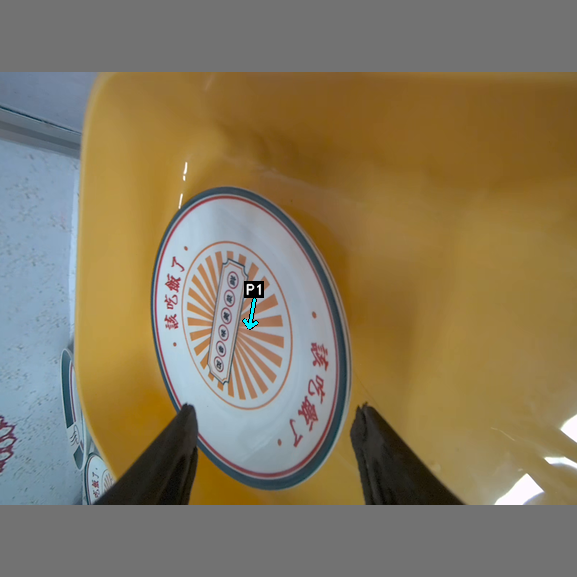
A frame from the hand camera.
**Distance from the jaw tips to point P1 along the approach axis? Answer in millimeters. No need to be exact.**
61

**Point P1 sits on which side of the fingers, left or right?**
left

